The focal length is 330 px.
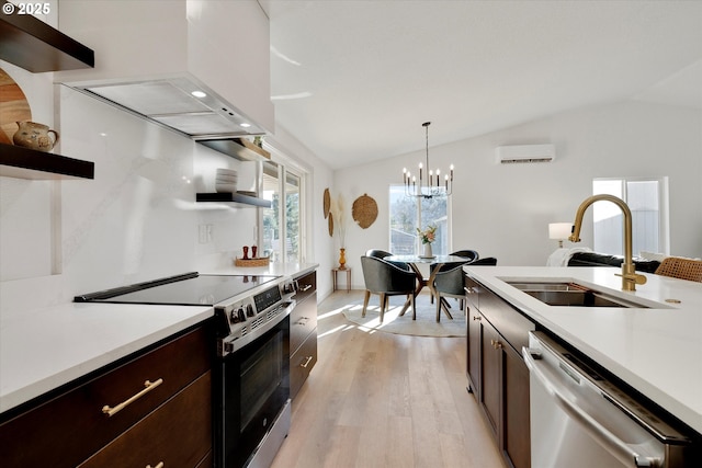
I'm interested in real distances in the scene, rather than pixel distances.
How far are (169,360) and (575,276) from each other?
1.96 metres

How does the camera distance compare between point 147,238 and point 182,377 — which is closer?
point 182,377

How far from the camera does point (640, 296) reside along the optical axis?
4.14ft

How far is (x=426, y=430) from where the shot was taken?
1.92 metres

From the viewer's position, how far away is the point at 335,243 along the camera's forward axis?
6332mm

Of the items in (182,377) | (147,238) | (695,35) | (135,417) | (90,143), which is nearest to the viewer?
(135,417)

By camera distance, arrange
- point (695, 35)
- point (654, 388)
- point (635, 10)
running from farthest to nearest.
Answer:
point (695, 35) → point (635, 10) → point (654, 388)

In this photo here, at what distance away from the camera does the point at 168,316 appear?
102cm

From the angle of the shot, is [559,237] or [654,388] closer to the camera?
[654,388]

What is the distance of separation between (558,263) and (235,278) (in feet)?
14.0

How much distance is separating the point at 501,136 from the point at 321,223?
363 cm

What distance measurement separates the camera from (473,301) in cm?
214

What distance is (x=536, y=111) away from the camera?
207 inches

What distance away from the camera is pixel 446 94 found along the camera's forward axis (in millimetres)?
3715

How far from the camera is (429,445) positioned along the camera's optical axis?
70.2 inches

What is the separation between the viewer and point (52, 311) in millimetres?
1117

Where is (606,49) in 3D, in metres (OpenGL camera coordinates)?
(2.70, 1.95, -3.46)

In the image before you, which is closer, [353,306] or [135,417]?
[135,417]

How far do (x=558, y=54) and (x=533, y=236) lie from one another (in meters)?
3.36

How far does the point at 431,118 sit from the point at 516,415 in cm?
392

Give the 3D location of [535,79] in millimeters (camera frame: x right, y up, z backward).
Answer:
(2186, 1829, -3867)

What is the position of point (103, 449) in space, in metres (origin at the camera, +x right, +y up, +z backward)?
(-0.56, -0.49, -0.73)

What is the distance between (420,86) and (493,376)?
2.77 metres
